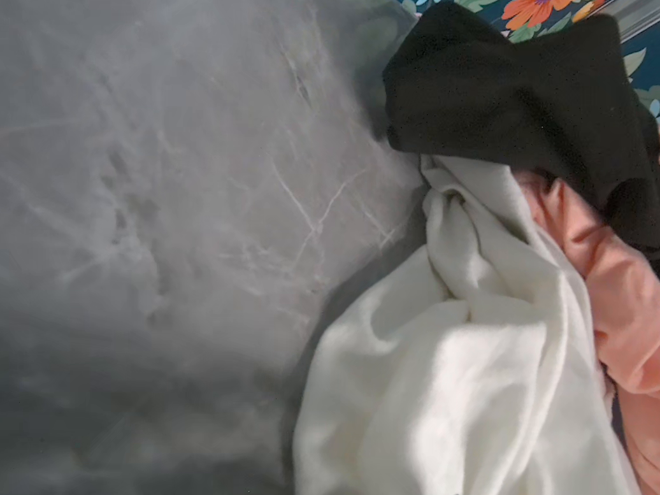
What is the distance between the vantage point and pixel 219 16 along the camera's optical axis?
5.89 inches

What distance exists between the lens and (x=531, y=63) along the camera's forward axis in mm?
150

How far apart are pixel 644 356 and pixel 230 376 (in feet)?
0.51

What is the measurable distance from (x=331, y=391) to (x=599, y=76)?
13.5cm

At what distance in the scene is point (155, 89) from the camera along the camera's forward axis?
0.12 metres

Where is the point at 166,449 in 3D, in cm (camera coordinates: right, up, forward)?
(-3.2, -3.9, 8.9)

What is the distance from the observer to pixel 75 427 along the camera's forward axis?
0.08 meters

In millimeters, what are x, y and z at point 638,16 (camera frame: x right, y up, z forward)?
(319, 222, 417)

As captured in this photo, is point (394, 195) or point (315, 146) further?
point (394, 195)

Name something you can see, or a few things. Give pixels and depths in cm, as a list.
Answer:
- white cloth [453, 378]: 11.5 cm
- black garment [520, 95]: 15.5 cm

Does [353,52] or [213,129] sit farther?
[353,52]

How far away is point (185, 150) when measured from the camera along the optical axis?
0.12 metres

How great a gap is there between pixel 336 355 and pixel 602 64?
131mm

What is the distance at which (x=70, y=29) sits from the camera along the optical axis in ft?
0.36

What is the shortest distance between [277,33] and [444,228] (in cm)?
9.5

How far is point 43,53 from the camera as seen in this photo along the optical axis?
0.10 metres

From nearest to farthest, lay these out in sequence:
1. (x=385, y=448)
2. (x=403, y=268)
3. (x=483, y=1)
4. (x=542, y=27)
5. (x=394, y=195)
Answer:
1. (x=385, y=448)
2. (x=403, y=268)
3. (x=394, y=195)
4. (x=483, y=1)
5. (x=542, y=27)

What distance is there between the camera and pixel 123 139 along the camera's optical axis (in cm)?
11.0
